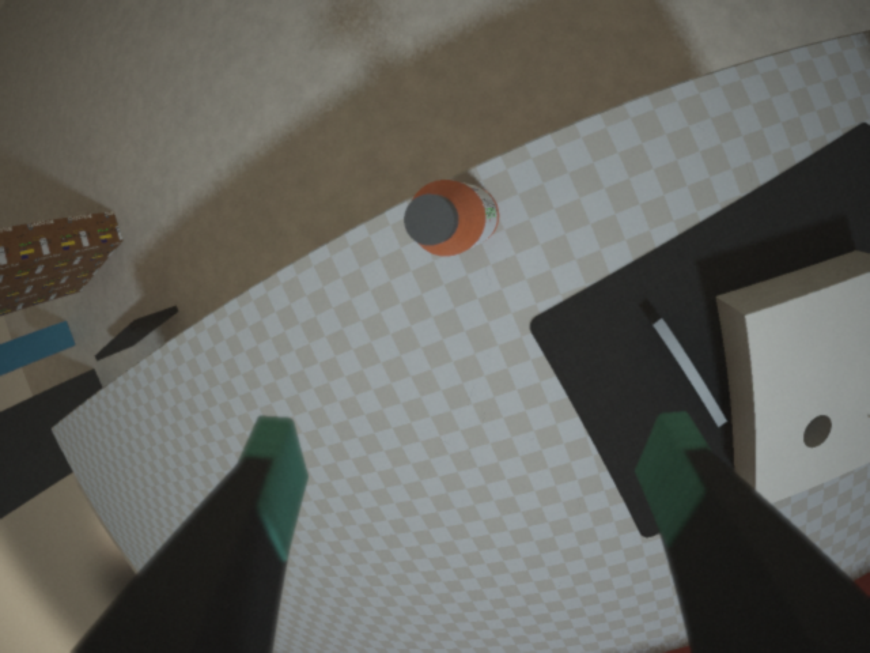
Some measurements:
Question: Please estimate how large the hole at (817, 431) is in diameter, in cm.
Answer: approximately 3 cm

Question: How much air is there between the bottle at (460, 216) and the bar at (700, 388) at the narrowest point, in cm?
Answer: approximately 15 cm

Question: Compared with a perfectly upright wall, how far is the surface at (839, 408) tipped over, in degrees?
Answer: approximately 90 deg

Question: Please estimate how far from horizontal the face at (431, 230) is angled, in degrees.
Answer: approximately 0 deg

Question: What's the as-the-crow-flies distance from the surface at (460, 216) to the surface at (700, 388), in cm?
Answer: approximately 25 cm

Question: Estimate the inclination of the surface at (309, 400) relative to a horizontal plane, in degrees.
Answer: approximately 0 deg

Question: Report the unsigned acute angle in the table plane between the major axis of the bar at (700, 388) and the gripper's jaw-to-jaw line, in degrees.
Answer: approximately 47 deg

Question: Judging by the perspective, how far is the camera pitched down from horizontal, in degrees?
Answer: approximately 68 deg

